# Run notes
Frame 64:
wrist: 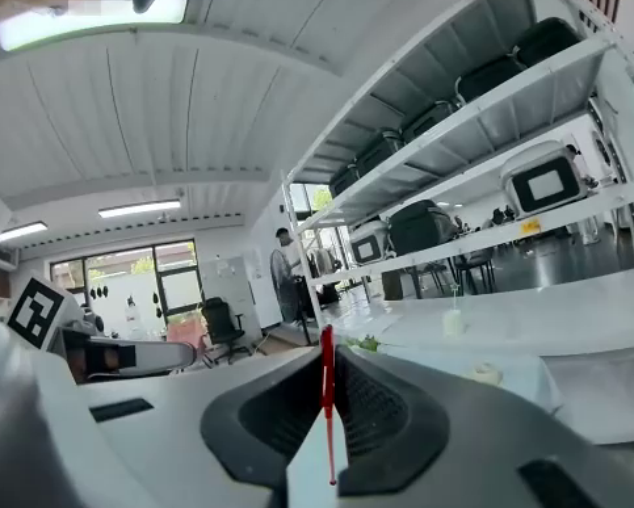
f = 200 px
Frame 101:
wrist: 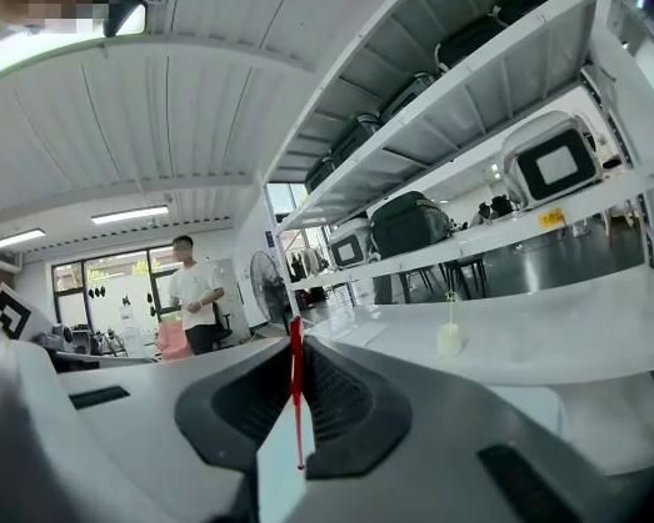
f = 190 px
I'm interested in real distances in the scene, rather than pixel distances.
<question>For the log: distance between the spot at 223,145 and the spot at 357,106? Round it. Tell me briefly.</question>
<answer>2.0 metres or so.</answer>
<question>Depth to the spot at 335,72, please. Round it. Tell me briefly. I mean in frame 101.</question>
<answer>Close to 0.6 metres.</answer>
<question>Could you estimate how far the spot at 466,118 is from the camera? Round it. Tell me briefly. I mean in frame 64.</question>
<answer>Estimated at 0.5 metres.</answer>
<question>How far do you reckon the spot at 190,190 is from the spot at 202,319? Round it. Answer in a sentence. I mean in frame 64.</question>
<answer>It comes to 2.3 metres.</answer>
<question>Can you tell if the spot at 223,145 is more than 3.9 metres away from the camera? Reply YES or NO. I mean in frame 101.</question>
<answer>NO.</answer>
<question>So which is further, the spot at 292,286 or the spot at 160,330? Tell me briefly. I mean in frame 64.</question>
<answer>the spot at 160,330</answer>
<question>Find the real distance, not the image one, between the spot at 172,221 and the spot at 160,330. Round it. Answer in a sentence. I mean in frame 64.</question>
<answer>I get 2.3 metres.</answer>
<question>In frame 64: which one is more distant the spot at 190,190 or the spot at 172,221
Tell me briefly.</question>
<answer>the spot at 172,221</answer>
